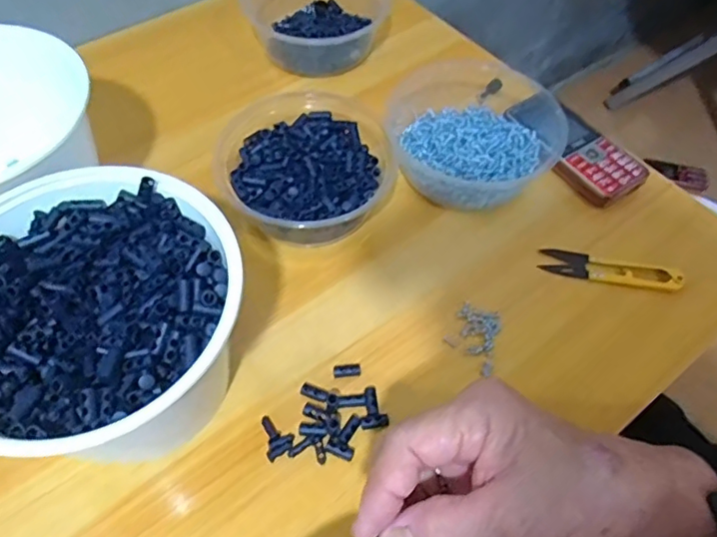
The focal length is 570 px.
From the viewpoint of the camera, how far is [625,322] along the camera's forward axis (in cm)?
42.1

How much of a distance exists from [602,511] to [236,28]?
55.2 cm

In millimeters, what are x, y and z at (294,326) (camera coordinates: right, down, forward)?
(-47, 42, 417)

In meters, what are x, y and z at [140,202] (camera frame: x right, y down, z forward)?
(-0.132, -0.040, 0.347)

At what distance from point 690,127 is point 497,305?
112.6 centimetres

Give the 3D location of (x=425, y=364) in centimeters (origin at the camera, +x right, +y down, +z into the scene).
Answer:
(4.7, 6.7, 39.9)

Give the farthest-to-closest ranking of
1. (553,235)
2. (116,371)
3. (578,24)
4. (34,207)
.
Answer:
(578,24) → (553,235) → (34,207) → (116,371)

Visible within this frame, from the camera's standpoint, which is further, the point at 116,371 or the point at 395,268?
the point at 395,268

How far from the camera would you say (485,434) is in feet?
0.823

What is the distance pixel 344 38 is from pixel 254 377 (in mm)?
347

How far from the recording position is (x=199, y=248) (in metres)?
0.329

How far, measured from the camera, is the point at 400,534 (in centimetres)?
25.4

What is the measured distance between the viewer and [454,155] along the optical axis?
0.504 m

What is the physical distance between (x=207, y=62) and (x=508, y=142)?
31.1 cm

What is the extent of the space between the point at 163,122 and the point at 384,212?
0.783 ft

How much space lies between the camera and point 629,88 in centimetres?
130.2

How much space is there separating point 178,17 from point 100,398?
0.468 meters

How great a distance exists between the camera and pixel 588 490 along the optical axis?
0.777ft

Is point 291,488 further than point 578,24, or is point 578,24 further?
point 578,24

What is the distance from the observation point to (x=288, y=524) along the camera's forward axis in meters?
0.346

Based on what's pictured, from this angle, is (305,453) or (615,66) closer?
(305,453)

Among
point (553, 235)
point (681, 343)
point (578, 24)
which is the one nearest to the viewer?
point (681, 343)

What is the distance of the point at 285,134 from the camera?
0.461 meters
